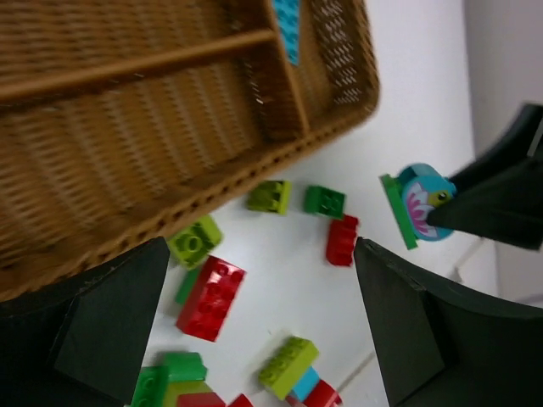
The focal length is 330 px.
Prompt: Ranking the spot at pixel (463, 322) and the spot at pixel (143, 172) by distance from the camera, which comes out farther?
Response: the spot at pixel (143, 172)

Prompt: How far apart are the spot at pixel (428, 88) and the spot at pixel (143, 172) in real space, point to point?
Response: 49.3 centimetres

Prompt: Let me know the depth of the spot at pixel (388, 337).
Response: 10.9 centimetres

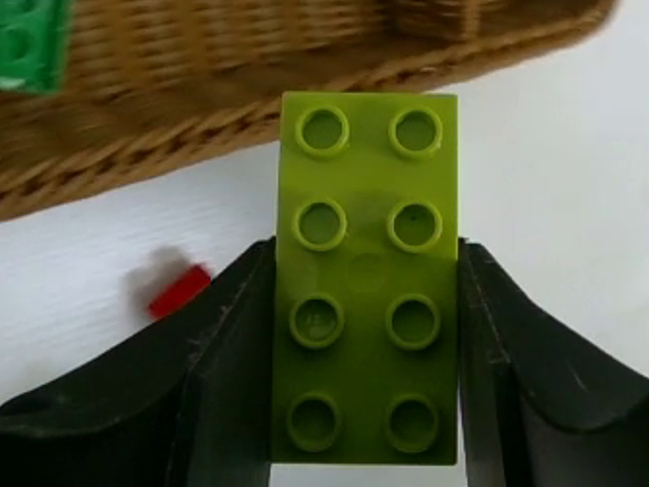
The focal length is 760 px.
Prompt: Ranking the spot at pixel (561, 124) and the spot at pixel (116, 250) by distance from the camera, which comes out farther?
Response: the spot at pixel (561, 124)

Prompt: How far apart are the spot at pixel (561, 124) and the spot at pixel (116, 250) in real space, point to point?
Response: 31.0 centimetres

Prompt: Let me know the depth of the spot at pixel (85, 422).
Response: 6.9 centimetres

